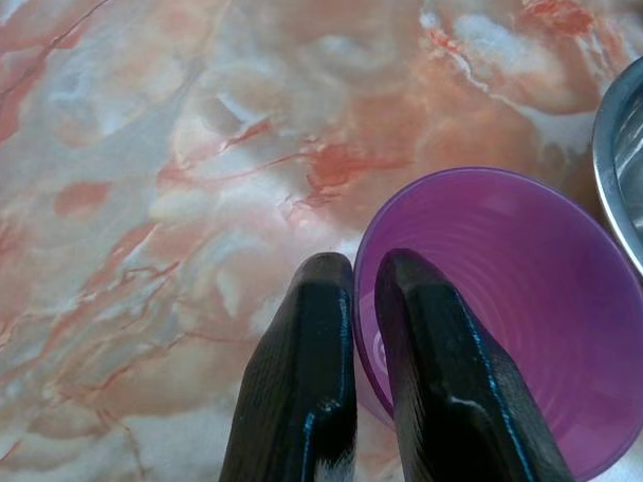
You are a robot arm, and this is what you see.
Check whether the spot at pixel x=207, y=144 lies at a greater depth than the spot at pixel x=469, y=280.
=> yes
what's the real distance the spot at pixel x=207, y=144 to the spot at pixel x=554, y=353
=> 0.18 m
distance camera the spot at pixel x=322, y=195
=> 0.21 m
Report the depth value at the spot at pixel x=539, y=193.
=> 0.13 m
